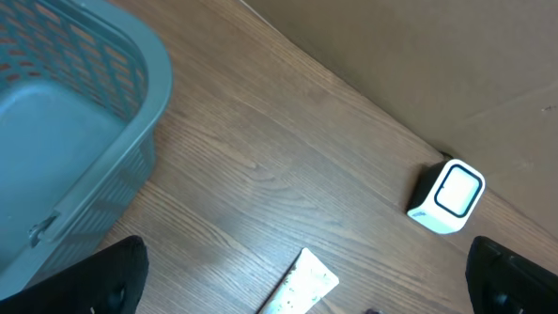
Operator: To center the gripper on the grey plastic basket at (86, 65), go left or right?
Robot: Left.
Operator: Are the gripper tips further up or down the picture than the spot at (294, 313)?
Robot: Up.
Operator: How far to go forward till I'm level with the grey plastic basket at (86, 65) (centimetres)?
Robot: 28.3 centimetres.
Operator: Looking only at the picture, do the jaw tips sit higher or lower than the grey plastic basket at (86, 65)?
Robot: Lower.
